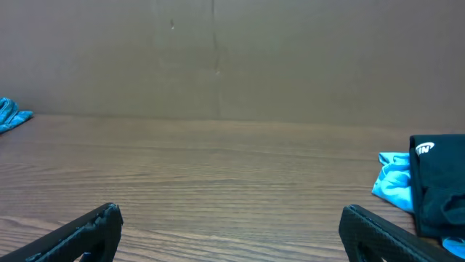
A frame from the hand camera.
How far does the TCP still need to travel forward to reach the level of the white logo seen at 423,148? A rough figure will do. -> The white logo seen at 423,148 is 9 in ahead.
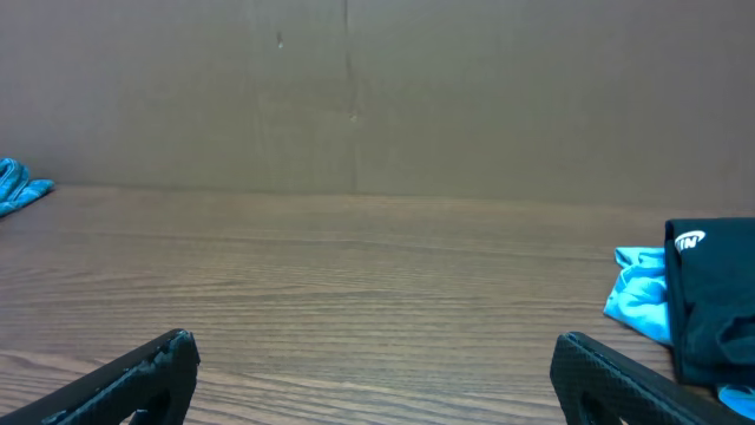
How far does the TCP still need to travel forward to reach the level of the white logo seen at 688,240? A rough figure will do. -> The white logo seen at 688,240 is 9 in ahead.
